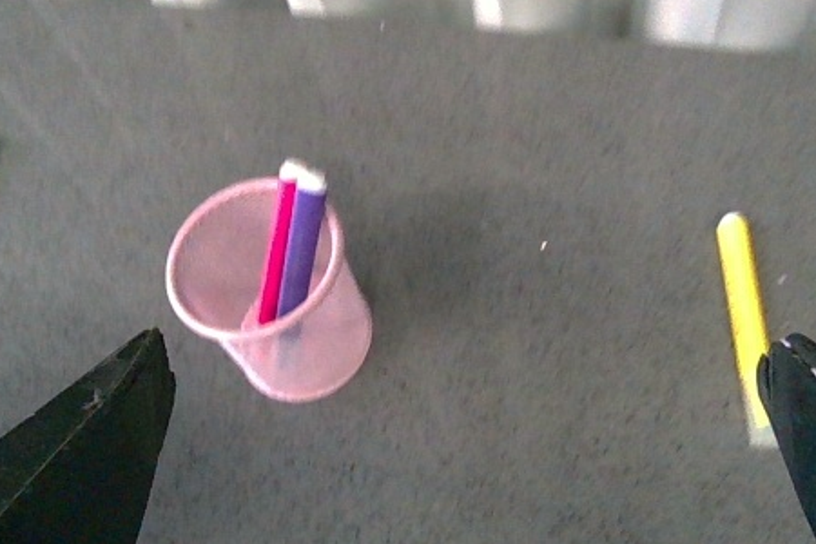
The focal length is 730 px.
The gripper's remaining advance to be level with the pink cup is 20 centimetres.
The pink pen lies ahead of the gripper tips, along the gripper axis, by 23 centimetres.
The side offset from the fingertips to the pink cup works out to 6 centimetres left.
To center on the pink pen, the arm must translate left.
